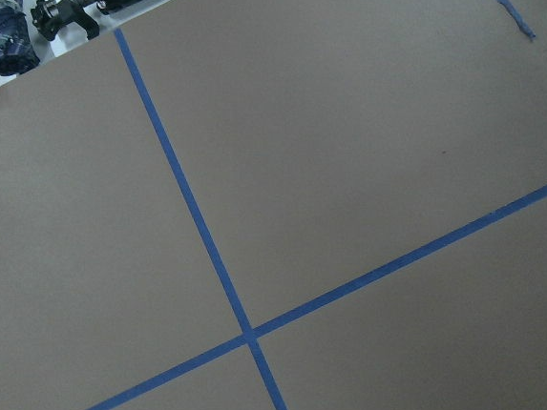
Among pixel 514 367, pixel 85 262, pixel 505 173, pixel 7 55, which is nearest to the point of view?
pixel 514 367

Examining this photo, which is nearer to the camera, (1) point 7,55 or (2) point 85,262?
(2) point 85,262

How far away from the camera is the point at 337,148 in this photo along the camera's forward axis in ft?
1.547

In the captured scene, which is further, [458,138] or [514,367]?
[458,138]

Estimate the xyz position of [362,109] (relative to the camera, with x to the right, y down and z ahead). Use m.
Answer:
(0.095, -0.103, 0.478)

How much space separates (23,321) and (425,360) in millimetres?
413

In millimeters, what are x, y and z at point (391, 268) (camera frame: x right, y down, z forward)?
(116, 63, 439)

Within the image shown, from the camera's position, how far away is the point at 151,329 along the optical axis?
45.3cm

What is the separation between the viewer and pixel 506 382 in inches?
15.94

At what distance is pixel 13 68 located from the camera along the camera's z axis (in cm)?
62.0

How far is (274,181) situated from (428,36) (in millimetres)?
232

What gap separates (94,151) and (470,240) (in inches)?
16.30

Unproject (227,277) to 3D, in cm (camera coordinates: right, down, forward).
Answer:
(-4.7, 7.5, 45.5)

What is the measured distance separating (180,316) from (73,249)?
0.142 m

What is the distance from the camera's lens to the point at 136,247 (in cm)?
47.4

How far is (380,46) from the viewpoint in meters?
0.491

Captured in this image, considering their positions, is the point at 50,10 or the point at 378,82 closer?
the point at 378,82

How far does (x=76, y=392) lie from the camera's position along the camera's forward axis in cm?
44.8

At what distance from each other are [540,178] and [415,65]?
6.76 inches

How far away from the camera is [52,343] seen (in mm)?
461

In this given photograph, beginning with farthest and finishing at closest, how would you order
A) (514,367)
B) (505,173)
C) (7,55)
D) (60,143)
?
1. (7,55)
2. (60,143)
3. (505,173)
4. (514,367)

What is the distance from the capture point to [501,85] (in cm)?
46.5

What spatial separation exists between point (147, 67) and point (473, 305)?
436 millimetres
